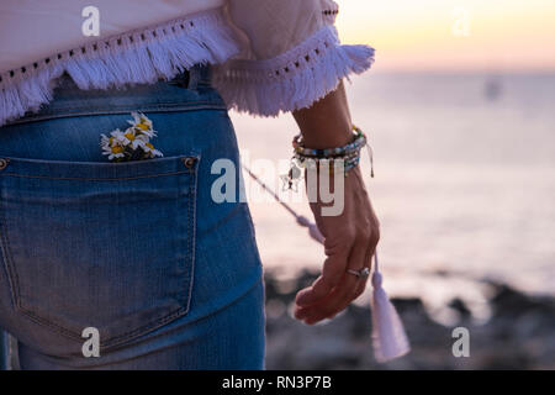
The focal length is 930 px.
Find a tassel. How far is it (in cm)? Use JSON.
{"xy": [386, 324], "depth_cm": 75.3}
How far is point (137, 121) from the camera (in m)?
0.567
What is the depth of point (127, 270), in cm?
56.5
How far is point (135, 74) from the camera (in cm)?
57.8
